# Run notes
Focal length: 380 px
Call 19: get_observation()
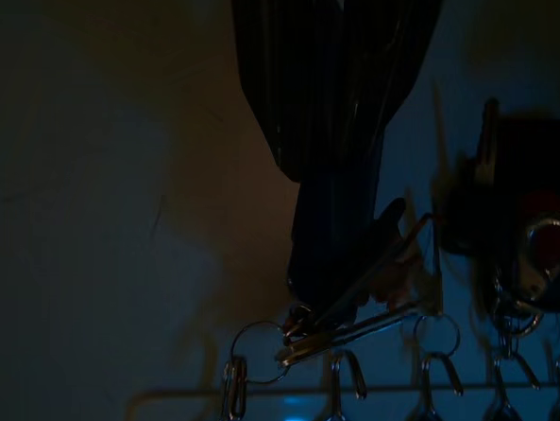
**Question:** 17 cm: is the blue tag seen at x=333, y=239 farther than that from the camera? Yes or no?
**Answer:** No

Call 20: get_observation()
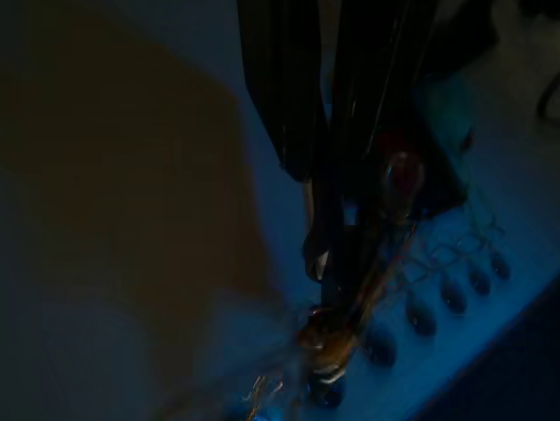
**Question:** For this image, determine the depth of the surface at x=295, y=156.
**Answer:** From where the picture was taken, the surface at x=295, y=156 is about 9 cm away.

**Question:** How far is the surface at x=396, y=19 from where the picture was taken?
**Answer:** The surface at x=396, y=19 sits 6 cm from the camera.

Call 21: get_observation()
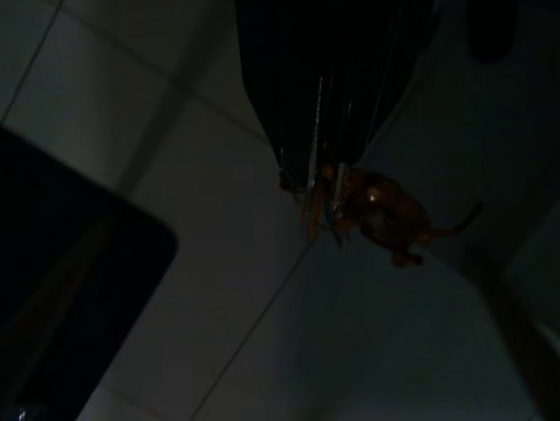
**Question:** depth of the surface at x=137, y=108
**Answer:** The range from the camera to the surface at x=137, y=108 is 66 cm.

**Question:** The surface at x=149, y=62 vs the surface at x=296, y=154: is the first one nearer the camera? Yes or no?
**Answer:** No

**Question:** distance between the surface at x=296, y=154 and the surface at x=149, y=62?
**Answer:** Going straight from the surface at x=296, y=154 to the surface at x=149, y=62 covers 65 cm.

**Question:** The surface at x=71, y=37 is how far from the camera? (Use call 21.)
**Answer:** The scene depth at the surface at x=71, y=37 is 64 cm.

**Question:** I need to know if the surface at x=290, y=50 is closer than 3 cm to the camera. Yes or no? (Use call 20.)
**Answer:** No

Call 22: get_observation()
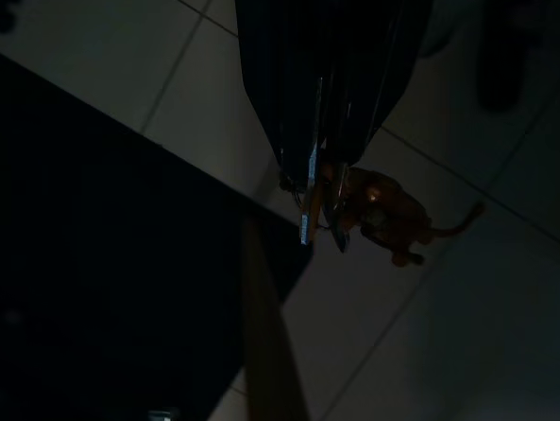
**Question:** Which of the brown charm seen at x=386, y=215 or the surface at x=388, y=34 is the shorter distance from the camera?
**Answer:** From the camera's viewpoint, the closer of the brown charm seen at x=386, y=215 and the surface at x=388, y=34 is the surface at x=388, y=34.

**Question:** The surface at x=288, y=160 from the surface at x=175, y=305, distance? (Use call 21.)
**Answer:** The distance of the surface at x=288, y=160 from the surface at x=175, y=305 is about 71 cm.

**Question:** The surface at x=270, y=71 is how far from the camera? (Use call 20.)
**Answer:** The surface at x=270, y=71 appears at a camera distance of 7 cm.

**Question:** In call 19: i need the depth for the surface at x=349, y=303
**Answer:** The estimated depth of the surface at x=349, y=303 from the camera is 10 cm.

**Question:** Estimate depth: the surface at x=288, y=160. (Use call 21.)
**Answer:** The surface at x=288, y=160 appears at a camera distance of 9 cm.

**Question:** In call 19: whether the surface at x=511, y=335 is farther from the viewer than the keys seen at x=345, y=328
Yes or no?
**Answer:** Yes

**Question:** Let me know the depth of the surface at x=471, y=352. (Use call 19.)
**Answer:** The camera's distance to the surface at x=471, y=352 comes out to 16 cm.

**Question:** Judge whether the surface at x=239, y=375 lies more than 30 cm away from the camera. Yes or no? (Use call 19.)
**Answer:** No

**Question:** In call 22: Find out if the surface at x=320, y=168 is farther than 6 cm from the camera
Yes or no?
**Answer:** Yes

